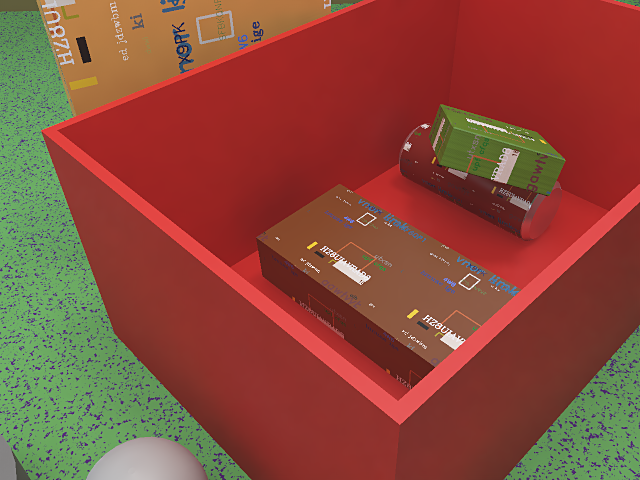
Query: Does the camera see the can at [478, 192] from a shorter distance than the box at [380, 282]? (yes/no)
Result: No
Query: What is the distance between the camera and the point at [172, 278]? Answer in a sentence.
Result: The camera is separated from the point at [172, 278] by 31 cm.
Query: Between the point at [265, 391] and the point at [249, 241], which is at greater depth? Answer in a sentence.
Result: Of the point at [265, 391] and the point at [249, 241], the one sitting further away is the point at [249, 241].
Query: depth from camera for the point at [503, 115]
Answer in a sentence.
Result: From the viewpoint of this photo, the point at [503, 115] is 58 cm away.
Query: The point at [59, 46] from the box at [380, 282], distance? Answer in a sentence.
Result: In the real scene, the point at [59, 46] and the box at [380, 282] are separated by 25 cm, point to point.
